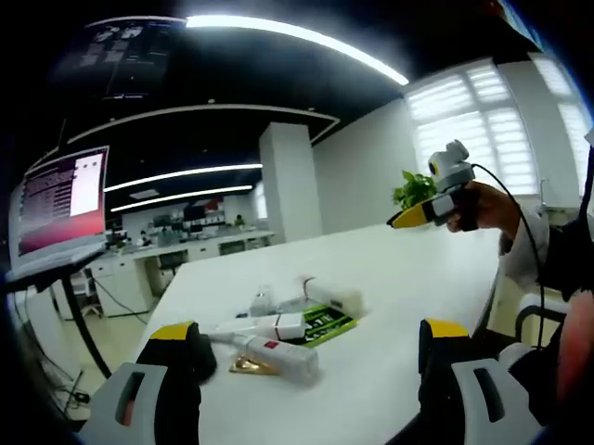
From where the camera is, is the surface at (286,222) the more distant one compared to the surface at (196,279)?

yes

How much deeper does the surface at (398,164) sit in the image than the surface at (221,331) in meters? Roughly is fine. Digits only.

2.4

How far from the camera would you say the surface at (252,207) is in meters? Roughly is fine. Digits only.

5.7

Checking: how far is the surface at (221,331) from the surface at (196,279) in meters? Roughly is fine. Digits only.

0.5

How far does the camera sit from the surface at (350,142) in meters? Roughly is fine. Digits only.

3.4

